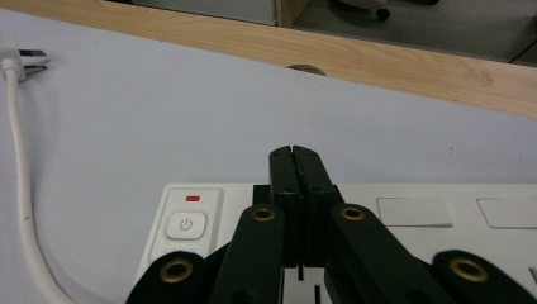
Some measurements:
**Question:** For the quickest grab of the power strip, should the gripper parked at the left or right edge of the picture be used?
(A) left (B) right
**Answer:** B

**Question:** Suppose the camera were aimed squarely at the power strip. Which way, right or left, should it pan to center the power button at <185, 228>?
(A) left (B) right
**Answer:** A

